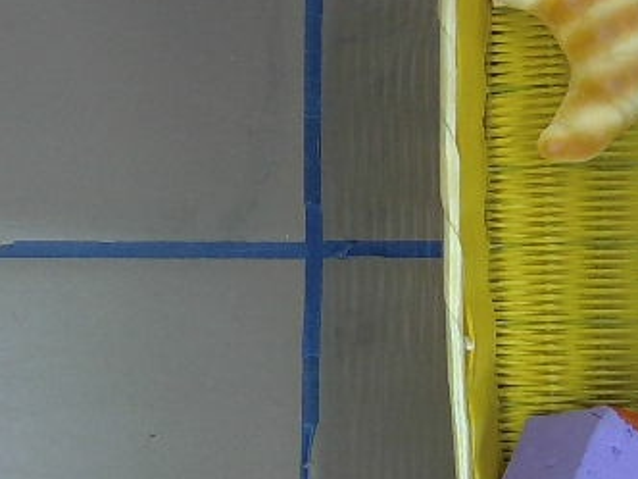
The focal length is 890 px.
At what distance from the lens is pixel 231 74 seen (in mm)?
511

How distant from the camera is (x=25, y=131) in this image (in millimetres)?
502

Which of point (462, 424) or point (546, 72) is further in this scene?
point (546, 72)

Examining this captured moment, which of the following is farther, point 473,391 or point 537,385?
point 537,385

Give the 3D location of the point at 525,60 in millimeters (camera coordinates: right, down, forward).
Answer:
(114, -99, 518)

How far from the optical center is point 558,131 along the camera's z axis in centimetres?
50.0

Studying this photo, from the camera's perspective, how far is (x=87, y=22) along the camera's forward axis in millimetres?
505

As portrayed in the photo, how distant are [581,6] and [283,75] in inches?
6.31

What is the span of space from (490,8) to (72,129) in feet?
0.799

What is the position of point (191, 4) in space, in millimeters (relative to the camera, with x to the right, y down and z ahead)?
(-73, -132, 509)

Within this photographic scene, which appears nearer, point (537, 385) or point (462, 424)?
point (462, 424)

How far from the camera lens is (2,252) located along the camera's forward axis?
0.501m

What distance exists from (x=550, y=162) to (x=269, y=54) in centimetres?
16.9

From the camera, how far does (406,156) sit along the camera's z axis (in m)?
0.518

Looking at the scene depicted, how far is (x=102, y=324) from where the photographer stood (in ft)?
1.658

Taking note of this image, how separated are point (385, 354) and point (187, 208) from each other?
14.2cm

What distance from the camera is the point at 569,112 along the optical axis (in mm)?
498

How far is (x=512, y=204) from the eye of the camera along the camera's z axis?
517 mm

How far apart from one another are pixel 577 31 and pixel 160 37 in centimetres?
22.5

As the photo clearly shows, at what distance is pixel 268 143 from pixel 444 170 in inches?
4.42

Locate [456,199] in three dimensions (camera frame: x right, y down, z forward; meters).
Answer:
(0.067, -0.019, 0.449)
